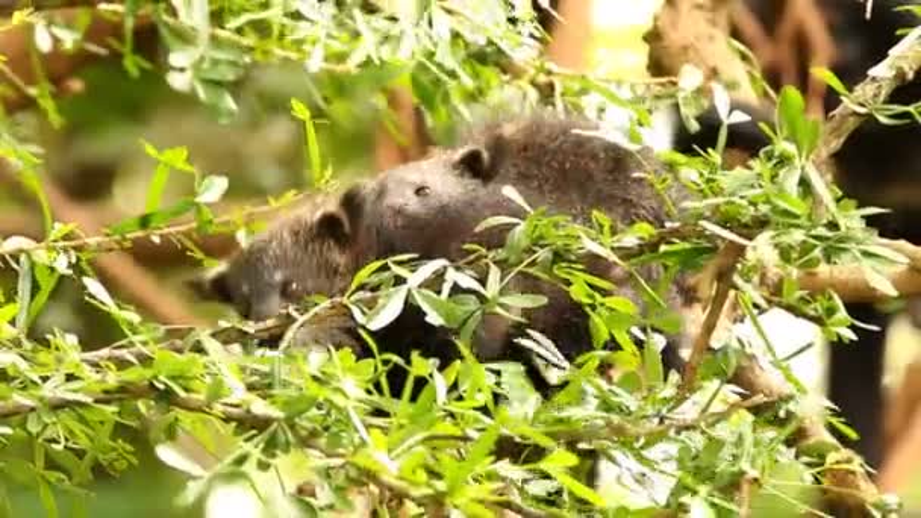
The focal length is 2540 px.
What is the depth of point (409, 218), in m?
2.941
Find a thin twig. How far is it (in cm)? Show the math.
Location: (714, 308)
Edge pixels: (685, 390), (735, 243)
Apparent span = sqrt((735 - 685)^2 + (390 - 243)^2) = 155 px
Real span ≈ 12.1 cm
Depth = focal length * real span / apparent span = 2540 * 12.1 / 155 = 198.3 cm
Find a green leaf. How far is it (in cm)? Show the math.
Location: (152, 218)
Edge pixels: (109, 232), (197, 205)
Apparent span = sqrt((197 - 109)^2 + (232 - 205)^2) = 92 px
Real span ≈ 7.2 cm
Depth = focal length * real span / apparent span = 2540 * 7.2 / 92 = 198.8 cm
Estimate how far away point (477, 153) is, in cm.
292.7
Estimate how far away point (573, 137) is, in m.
2.871
